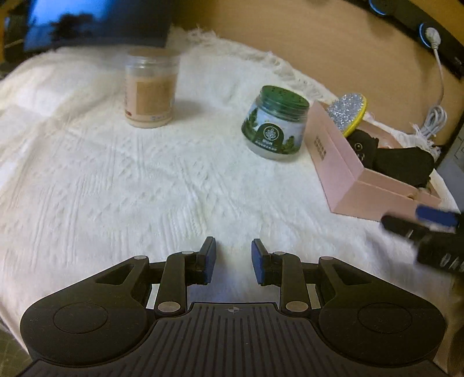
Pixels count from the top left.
- I'm about to grab the green-lidded jar near (273, 127). How wide is it? In mm, please. No need to be exact.
= 77
- Please estimate how far the pink box near (358, 191) lies from the green-lidded jar near (273, 127). In mm, please. No need to be exact.
= 125
